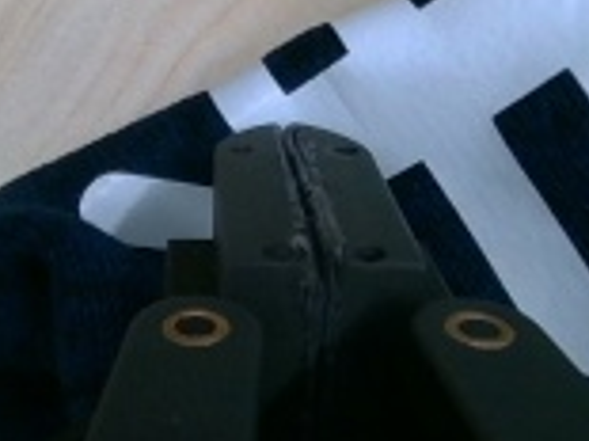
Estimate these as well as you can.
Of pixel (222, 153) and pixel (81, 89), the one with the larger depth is pixel (81, 89).
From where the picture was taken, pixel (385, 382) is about 8.3 centimetres away.
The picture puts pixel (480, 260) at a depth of 11.6 centimetres.
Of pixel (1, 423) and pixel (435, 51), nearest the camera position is pixel (1, 423).
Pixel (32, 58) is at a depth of 13.4 centimetres.
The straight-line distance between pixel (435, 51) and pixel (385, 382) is 5.7 centimetres.
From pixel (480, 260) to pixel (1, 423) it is 6.5 centimetres.
